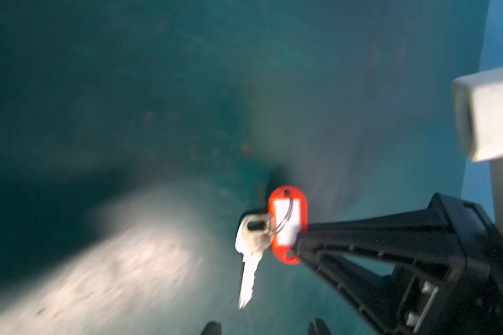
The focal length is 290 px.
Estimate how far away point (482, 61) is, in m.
0.438
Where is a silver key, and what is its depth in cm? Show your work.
Location: (253, 241)
Edges: (243, 307), (258, 214)
Size in pixels = sqrt((258 - 243)^2 + (307 - 214)^2) = 94 px
Real size: about 5.1 cm
Depth = focal length * real size / size in pixels = 290 * 5.1 / 94 = 15.7 cm
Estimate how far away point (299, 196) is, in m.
0.172
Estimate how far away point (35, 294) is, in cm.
9.7
